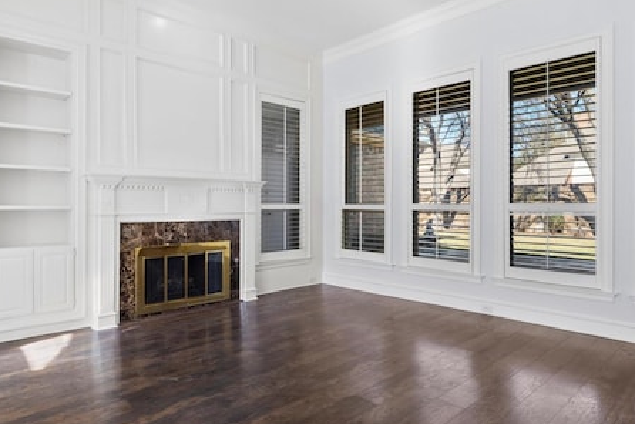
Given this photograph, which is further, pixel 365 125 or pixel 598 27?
pixel 365 125

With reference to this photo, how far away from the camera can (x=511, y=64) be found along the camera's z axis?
4248mm

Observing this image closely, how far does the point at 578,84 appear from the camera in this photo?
3.87 m

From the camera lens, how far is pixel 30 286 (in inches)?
144

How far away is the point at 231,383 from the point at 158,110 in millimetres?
2886

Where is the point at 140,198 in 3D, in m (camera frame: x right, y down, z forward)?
(-1.70, -0.13, 4.27)

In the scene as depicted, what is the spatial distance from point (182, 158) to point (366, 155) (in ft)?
7.40

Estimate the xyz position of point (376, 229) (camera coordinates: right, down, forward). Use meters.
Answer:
(0.71, 0.21, 5.52)

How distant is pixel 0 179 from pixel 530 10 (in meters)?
4.89

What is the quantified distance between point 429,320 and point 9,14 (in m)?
4.44

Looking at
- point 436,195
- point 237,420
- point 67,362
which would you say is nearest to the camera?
point 237,420

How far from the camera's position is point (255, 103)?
528 cm

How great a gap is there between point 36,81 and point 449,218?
4.16m

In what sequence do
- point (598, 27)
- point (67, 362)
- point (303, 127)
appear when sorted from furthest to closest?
point (303, 127), point (598, 27), point (67, 362)

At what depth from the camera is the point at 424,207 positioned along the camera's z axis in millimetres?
4998

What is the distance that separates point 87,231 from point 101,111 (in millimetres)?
1103

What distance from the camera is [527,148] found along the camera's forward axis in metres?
4.18

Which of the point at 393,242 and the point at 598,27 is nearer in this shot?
the point at 598,27

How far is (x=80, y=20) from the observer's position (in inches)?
154

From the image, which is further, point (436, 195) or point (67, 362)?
point (436, 195)

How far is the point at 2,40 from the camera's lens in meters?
3.55

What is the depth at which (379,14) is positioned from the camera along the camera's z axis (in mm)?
4916

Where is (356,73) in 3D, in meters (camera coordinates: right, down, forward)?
(0.49, -1.77, 5.70)
